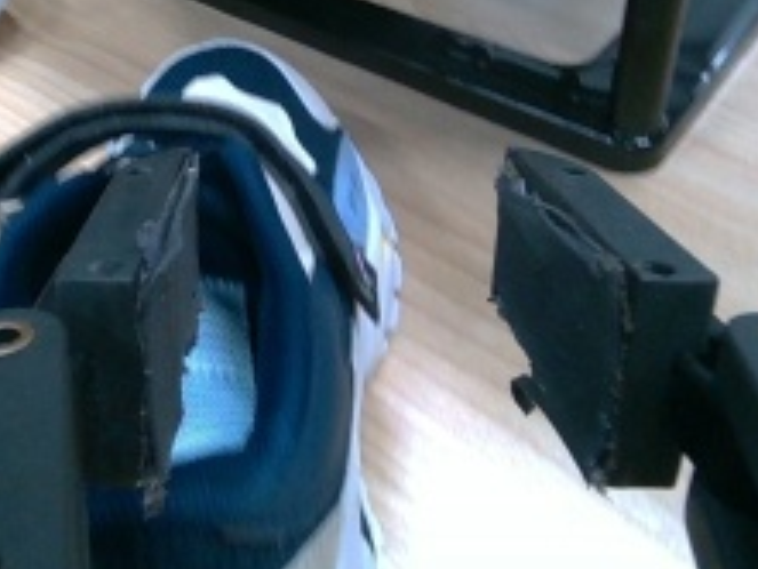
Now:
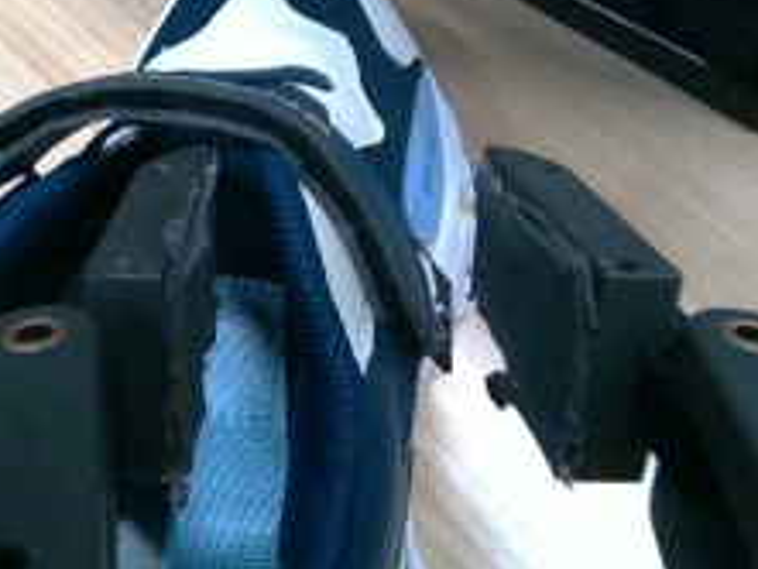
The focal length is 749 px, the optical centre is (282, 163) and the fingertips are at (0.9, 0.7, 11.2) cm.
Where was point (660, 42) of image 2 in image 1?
[531, 111]
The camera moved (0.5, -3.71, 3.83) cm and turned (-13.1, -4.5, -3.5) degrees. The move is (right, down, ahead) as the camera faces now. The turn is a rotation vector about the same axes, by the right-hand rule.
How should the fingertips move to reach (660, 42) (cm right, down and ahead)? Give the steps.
Same point in image 1: (531, 111)
Lens distortion: small
With the camera's turn undone = (531, 111) rotated by (13.1, 4.5, 3.5) degrees = (619, -53)
Disparity in y = -53 - 42 = -95 px
Pixels from centre = -53 - 163 = -216 px
Depth = (focal length * move down - pixels from centre * move ahead) / disparity = (749 * (-3.71) - (-216) * 3.83) / (-95) = (-2778.79 - (-827.28)) / (-95) = -1951.51 / (-95) = 20.5 cm
Right of the camera = (x - centre x) * depth / focal length = (660 - 282) * 20.5 / 749 = 10.3 cm
Down from the camera = (y - centre y) * depth / focal length = (42 - 163) * 20.5 / 749 = -3.3 cm
Offset = (right, down, depth) - fingertips = (10.3, -3.3, 20.5) - (0.9, 0.7, 11.2) = (9.4, -4.0, 9.3) cm
Is that point where the fingertips would close? no
